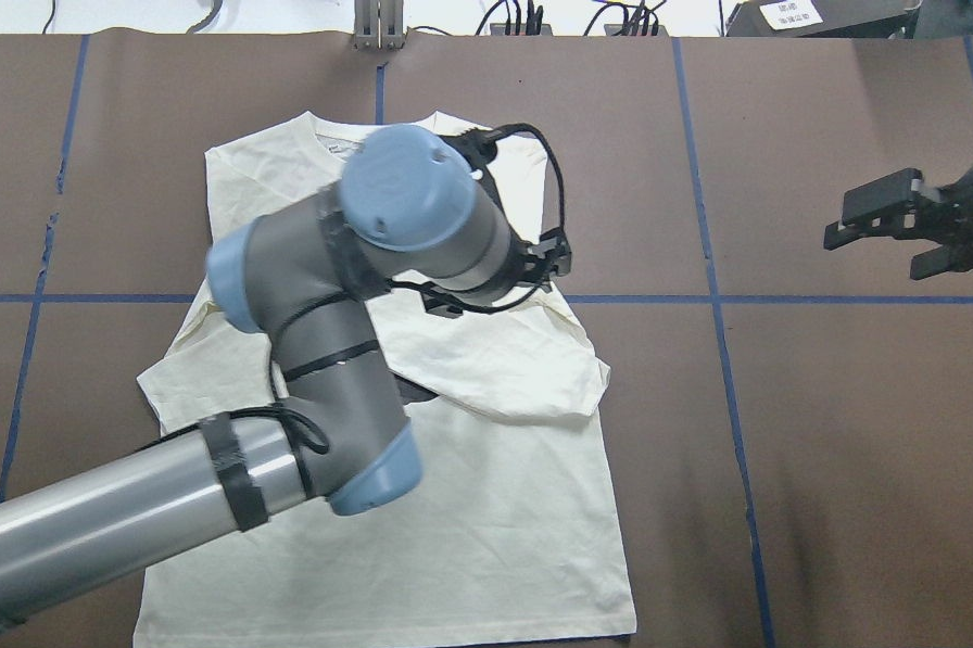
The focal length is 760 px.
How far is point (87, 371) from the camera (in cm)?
86.0
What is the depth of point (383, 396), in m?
0.524
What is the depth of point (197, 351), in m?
0.866
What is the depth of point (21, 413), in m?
0.845
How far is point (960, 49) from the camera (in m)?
1.033
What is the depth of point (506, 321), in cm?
88.5
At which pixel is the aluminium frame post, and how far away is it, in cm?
(379, 25), 99.1 cm
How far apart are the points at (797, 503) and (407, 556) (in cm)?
42.4
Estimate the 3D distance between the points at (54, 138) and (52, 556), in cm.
70.5
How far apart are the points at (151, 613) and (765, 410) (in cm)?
69.7
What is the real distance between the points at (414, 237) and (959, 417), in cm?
74.0
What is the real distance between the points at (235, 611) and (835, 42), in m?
1.071
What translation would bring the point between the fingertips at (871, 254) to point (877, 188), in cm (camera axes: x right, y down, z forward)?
-4.8, -3.5, -8.4
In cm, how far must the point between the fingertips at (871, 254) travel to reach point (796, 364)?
23.6
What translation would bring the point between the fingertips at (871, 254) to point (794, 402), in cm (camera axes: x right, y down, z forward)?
3.7, 13.1, 19.9
